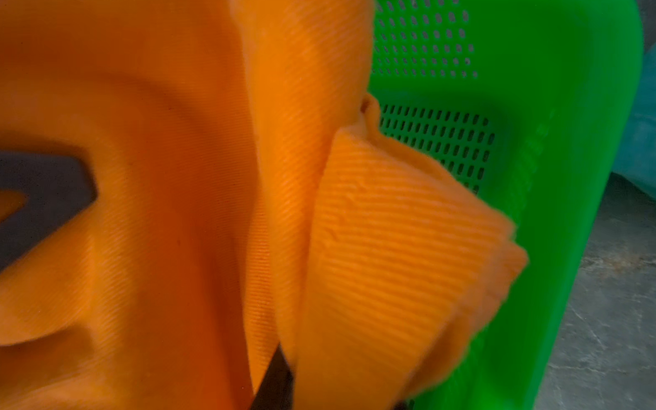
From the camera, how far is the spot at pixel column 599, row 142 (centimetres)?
About 10.5 cm

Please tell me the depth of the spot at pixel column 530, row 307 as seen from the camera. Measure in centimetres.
About 11.5 cm

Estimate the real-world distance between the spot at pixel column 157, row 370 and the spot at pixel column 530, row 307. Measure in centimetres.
About 14.7 cm

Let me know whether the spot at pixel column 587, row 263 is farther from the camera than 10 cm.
Yes

